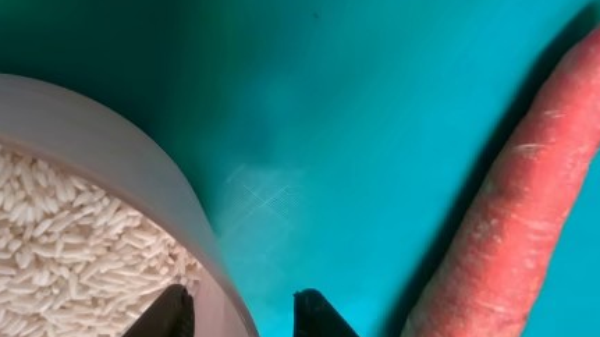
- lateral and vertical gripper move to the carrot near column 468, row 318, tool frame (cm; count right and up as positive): [6.1, -2.2]
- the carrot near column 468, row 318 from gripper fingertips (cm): 6.7
